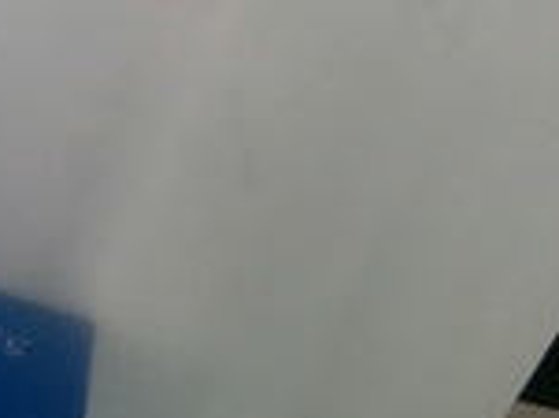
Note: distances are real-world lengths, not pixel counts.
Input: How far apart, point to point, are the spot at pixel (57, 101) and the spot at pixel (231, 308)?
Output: I'd say 0.090 m.
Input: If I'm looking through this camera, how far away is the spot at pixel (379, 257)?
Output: 0.274 m or so.
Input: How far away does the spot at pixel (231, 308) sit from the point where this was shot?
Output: About 0.269 m from the camera.
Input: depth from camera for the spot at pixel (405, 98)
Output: The spot at pixel (405, 98) sits about 0.256 m away.
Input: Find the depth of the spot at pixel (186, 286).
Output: That's 0.262 m.
